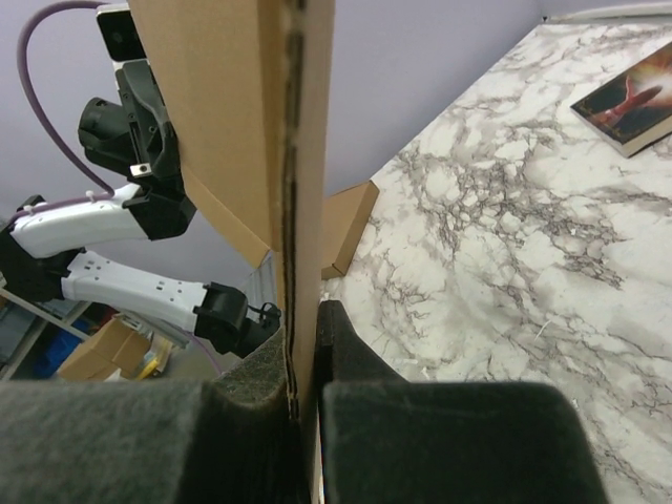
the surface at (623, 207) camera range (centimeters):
42
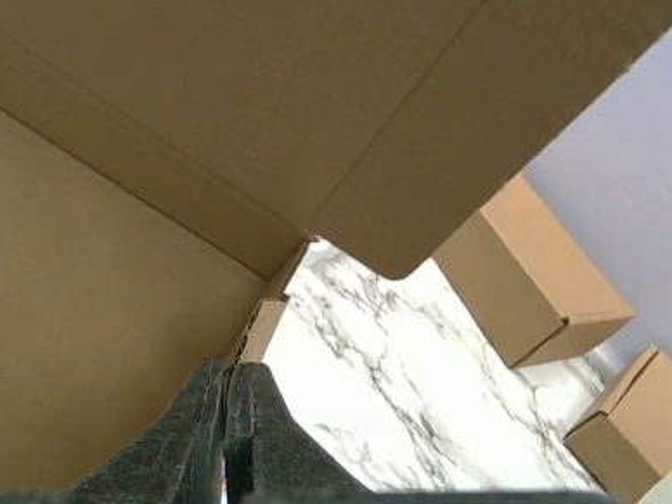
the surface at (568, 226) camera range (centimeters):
55
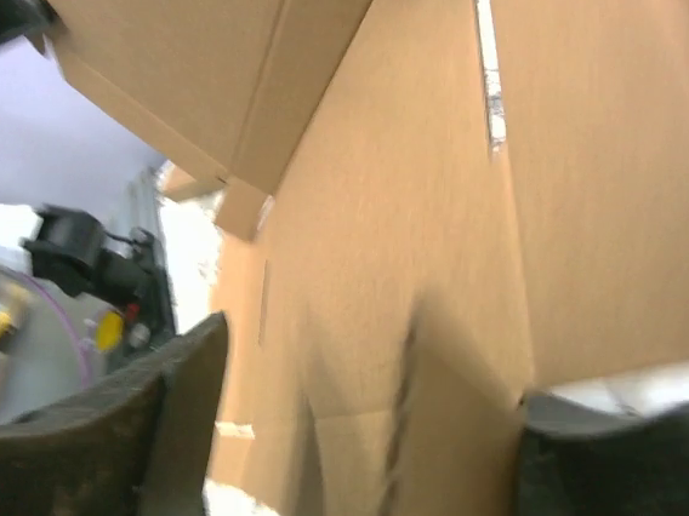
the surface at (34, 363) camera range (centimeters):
73
